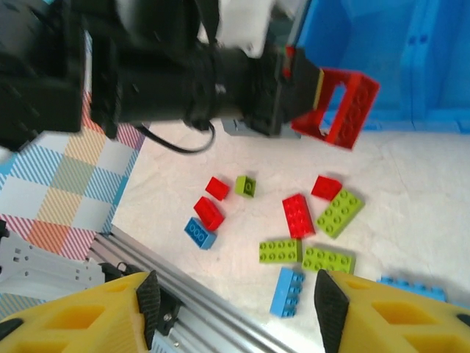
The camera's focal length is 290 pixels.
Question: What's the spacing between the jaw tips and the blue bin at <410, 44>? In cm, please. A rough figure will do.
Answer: 33

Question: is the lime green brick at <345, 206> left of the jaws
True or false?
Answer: false

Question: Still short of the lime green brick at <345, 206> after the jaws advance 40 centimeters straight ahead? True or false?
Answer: false

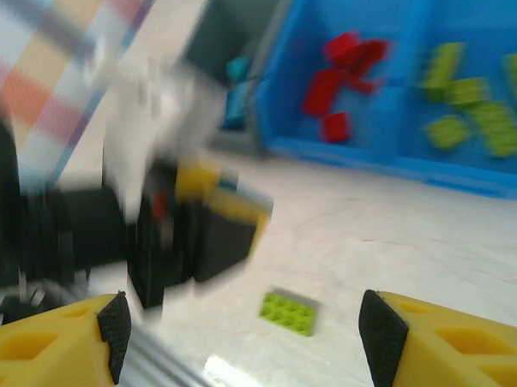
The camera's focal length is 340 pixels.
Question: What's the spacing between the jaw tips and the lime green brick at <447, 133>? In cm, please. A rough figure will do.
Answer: 37

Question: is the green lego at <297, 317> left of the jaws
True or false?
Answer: false

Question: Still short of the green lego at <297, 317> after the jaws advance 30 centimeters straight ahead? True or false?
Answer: false

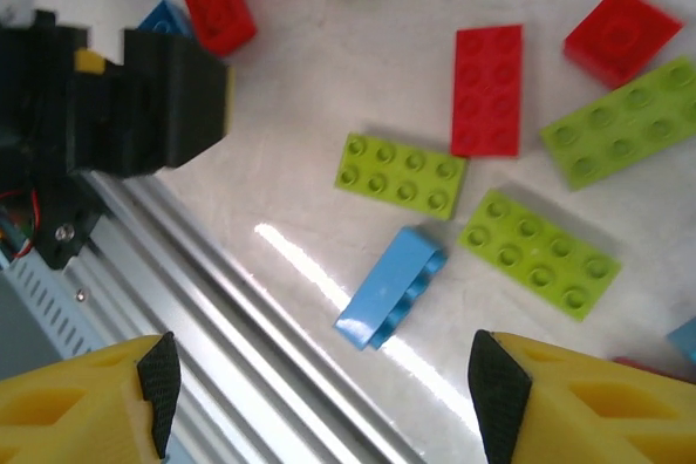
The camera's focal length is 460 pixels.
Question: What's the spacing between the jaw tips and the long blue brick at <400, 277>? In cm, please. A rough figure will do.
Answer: 13

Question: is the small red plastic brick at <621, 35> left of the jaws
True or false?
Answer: false

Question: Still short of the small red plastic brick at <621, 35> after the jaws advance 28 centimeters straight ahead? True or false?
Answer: false

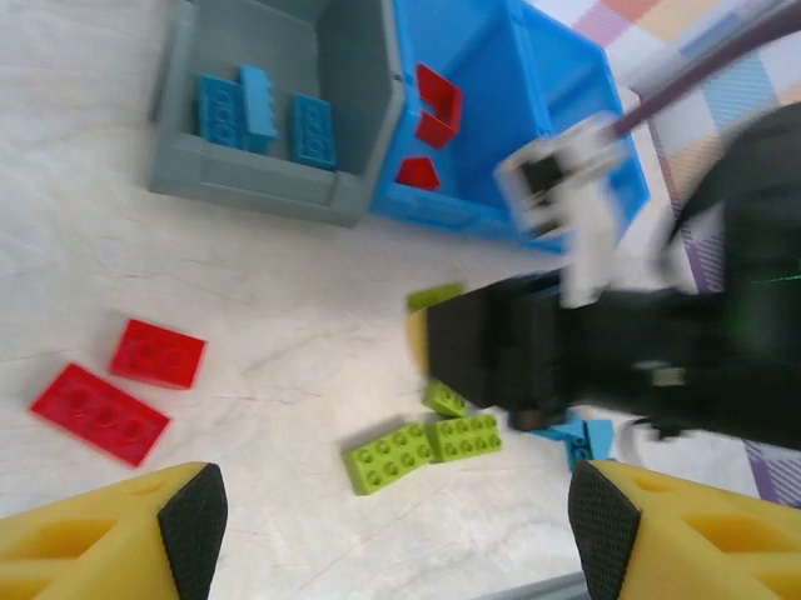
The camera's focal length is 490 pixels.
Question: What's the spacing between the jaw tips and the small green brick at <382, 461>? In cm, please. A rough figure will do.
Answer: 27

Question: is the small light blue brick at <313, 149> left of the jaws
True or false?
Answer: true

